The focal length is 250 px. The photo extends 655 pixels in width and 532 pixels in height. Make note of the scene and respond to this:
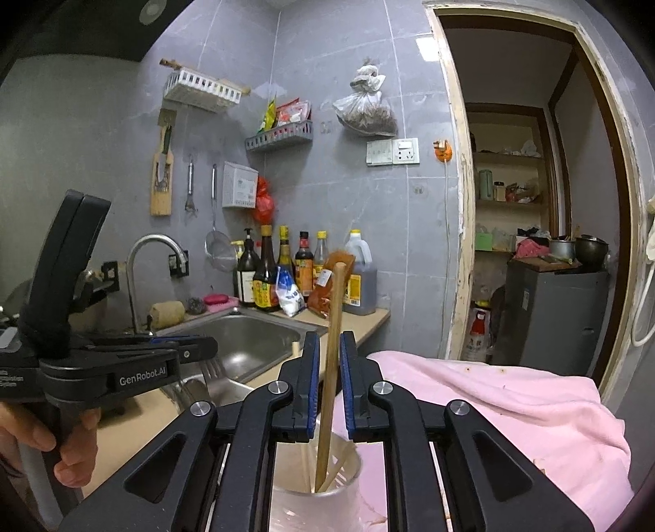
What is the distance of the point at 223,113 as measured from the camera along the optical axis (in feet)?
2.427

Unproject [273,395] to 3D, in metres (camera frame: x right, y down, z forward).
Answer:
(-0.017, 0.039, 0.073)

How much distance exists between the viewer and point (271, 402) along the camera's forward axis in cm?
7.0

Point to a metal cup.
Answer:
[315,495]

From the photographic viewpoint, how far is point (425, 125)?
63.8 cm

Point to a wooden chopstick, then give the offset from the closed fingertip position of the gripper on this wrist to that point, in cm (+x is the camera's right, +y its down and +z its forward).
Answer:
(330, 368), offset (0.2, 0.8, -1.8)

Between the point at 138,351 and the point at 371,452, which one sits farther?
the point at 371,452

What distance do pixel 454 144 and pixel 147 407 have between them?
3.107ft

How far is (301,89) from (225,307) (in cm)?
89.0

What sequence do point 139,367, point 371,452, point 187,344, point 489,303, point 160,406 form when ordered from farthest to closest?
point 489,303, point 160,406, point 371,452, point 187,344, point 139,367

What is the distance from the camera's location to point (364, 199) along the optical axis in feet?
2.558

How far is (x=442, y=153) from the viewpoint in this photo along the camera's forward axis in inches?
24.55

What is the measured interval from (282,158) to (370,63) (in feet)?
1.711

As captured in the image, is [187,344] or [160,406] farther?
[160,406]

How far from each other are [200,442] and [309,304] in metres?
0.730

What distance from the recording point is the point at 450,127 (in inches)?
23.72

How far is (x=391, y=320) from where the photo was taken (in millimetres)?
792

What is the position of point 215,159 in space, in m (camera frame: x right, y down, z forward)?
(-0.384, -0.396, 0.756)

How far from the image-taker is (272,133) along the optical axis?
78.9 cm
